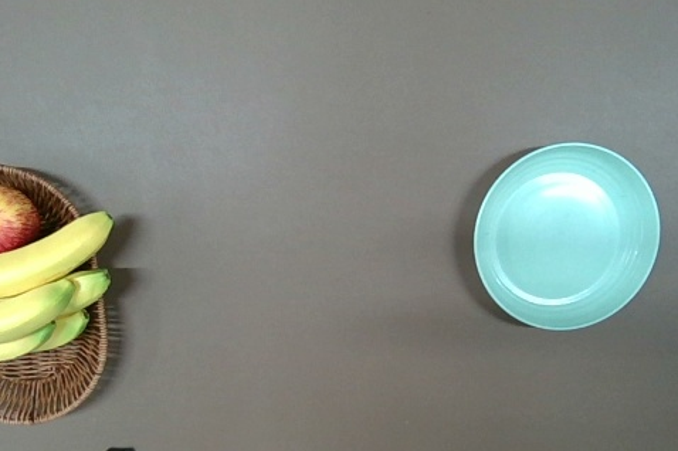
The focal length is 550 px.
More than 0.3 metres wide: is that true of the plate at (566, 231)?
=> No.
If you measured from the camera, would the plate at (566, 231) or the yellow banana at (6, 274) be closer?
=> The yellow banana.
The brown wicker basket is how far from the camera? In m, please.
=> 0.609 metres.
